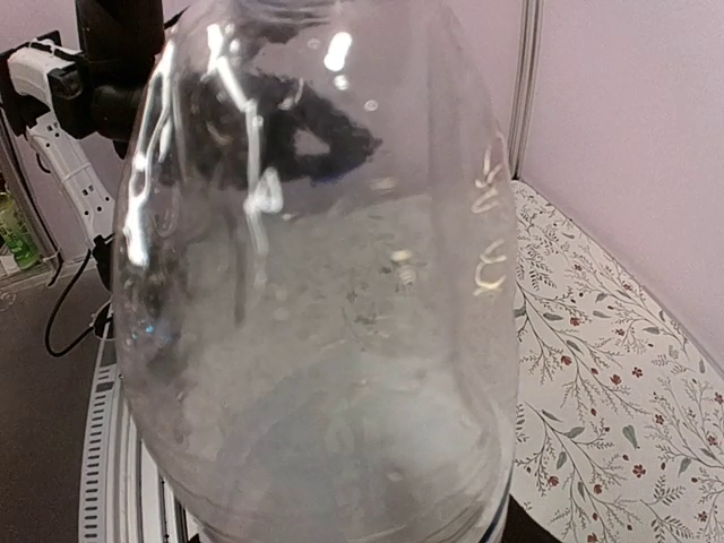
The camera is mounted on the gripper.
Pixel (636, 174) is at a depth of 0.515 meters.
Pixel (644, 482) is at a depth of 0.299 meters.
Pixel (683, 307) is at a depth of 0.465 meters.
